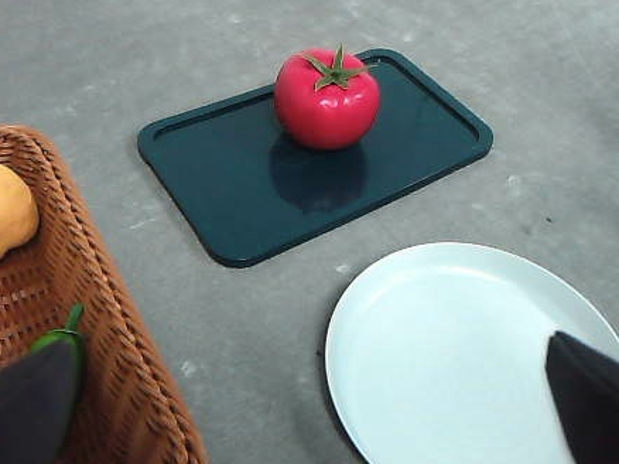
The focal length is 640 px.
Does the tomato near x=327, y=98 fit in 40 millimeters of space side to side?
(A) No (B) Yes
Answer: A
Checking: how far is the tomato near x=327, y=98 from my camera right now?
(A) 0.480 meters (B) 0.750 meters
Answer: A
